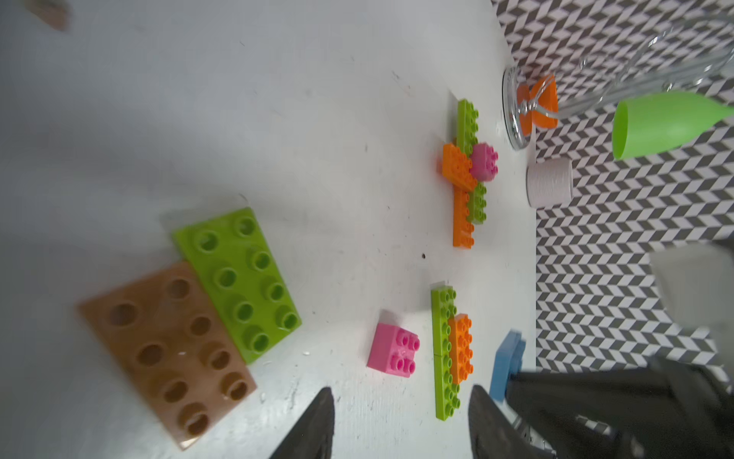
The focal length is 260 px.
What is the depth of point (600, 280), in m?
0.641
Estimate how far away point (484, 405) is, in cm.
7.9
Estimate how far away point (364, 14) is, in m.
0.203
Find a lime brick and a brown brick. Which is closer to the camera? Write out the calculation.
Lime brick: pixel (239, 278), depth ≈ 11.7 cm
Brown brick: pixel (166, 349), depth ≈ 9.6 cm
Depths: 9.6 < 11.7
Closer: brown brick
